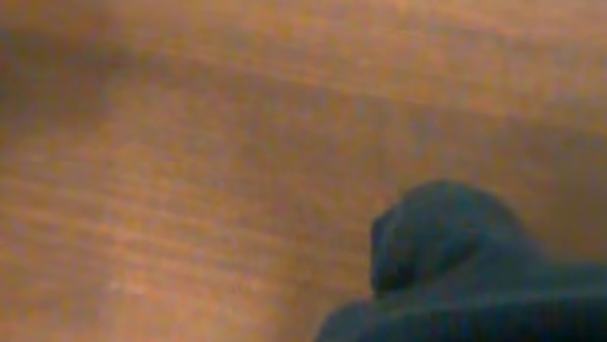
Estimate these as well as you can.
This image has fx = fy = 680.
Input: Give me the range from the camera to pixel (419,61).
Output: 29.9 centimetres.
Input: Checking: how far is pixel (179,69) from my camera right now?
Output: 29.9 centimetres.
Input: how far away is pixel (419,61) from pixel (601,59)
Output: 8.6 centimetres.
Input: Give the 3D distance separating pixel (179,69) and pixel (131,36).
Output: 2.8 centimetres.
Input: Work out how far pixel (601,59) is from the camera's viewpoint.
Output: 29.9 centimetres.
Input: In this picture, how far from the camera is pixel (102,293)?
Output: 26.6 centimetres.
